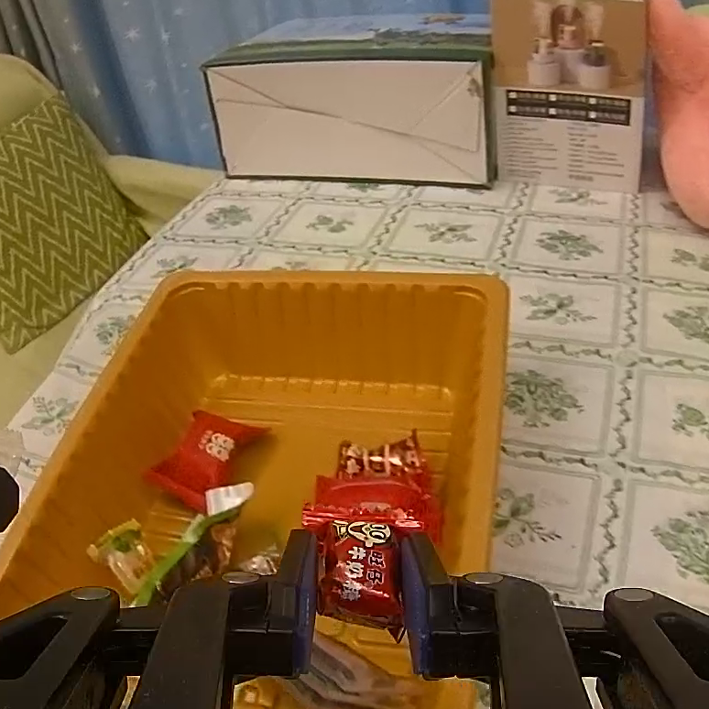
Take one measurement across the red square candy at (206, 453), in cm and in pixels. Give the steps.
Actual size: about 5.5 cm
Opposite edges: (173, 498), (232, 420)
Apparent size = sqrt((232 - 173)^2 + (498 - 420)^2) = 98 px
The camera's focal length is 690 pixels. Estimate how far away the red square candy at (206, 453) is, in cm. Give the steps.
Depth = focal length * actual size / apparent size = 690 * 5.5 / 98 = 38.7 cm
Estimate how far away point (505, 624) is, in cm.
8.4
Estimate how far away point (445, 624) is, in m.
0.096
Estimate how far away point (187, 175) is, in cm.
119.3
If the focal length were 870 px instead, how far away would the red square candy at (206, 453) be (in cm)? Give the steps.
Depth = focal length * actual size / apparent size = 870 * 5.5 / 98 = 48.8 cm
